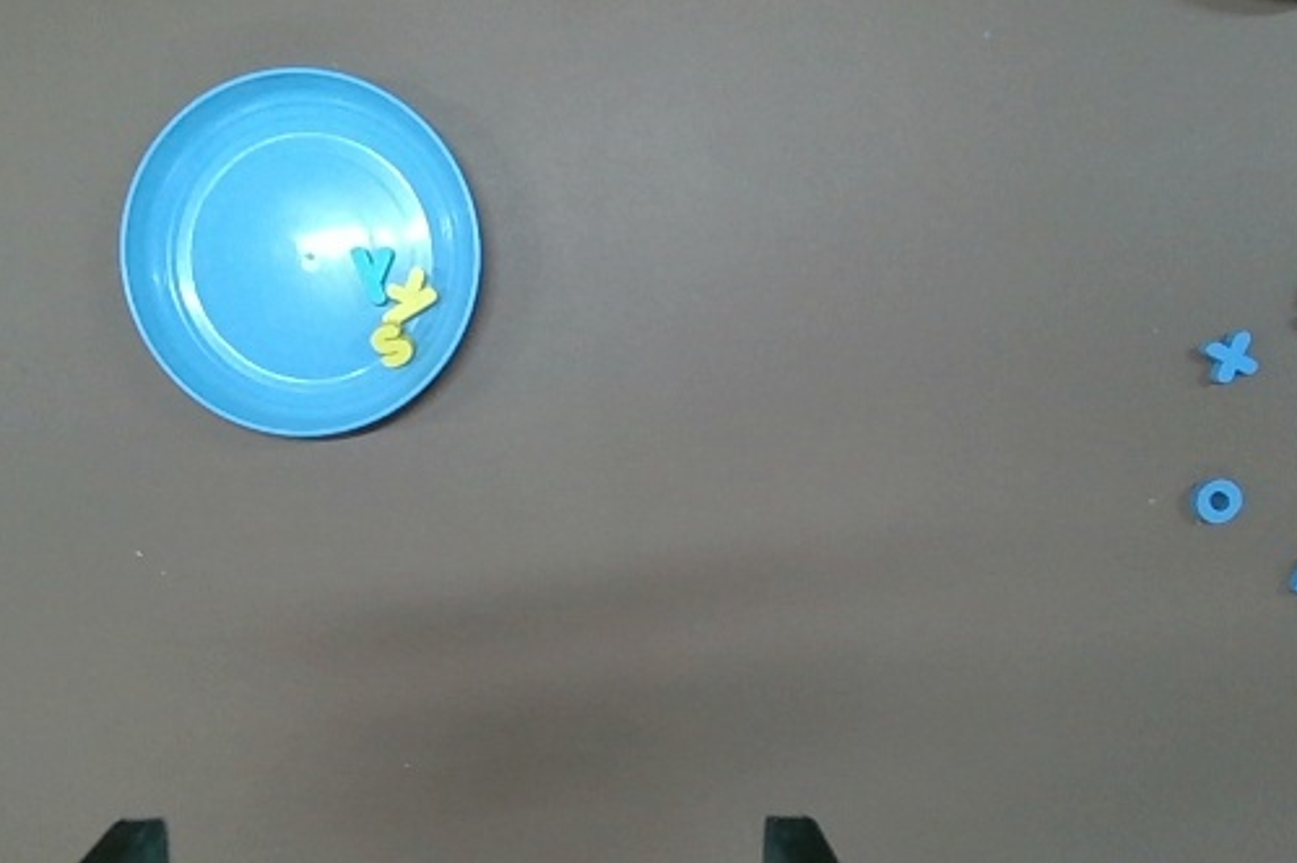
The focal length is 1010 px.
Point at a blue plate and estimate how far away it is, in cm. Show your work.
Pixel: (297, 185)
Edges: (301, 68), (301, 435)
Size in the image = 435 - 68 = 367 px
True size ≈ 19.9 cm
Depth = focal length · true size / size in the image = 1010 · 19.9 / 367 = 54.8 cm
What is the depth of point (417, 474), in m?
0.58
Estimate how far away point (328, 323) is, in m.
0.57
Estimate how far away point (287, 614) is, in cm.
59.6
